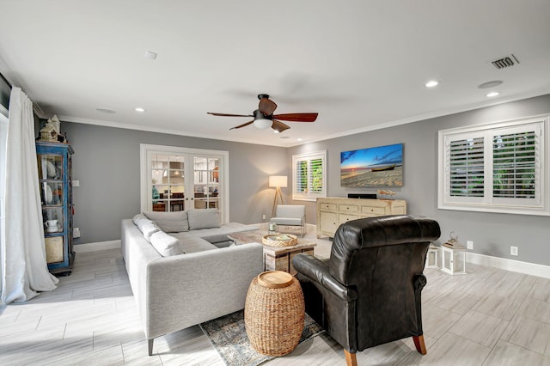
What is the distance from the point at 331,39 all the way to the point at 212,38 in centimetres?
97

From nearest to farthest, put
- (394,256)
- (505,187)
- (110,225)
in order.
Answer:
(394,256), (505,187), (110,225)

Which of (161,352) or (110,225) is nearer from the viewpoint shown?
(161,352)

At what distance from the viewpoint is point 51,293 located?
2867mm

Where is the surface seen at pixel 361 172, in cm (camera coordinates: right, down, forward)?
(183, -23, 532)

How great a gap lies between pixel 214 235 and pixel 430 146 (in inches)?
155

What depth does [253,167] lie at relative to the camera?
6648 millimetres

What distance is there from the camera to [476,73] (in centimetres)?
267

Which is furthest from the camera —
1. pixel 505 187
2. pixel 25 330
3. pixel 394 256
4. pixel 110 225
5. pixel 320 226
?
pixel 320 226

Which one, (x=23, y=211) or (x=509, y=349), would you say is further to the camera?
(x=23, y=211)

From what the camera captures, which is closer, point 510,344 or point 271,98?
point 510,344

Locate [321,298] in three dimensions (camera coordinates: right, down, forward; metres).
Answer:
(0.36, 0.88, 1.91)

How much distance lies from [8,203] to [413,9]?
13.7ft

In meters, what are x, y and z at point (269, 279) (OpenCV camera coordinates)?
(-0.04, 0.74, 1.92)

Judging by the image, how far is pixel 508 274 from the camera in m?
3.40

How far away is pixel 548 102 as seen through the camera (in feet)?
10.5

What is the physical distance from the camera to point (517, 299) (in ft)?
8.87

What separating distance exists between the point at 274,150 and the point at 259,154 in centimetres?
53

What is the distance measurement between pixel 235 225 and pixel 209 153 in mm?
2017

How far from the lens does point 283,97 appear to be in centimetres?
338

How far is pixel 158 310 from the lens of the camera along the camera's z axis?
5.95 feet

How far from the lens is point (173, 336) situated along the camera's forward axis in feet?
6.80

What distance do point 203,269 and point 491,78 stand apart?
361 centimetres
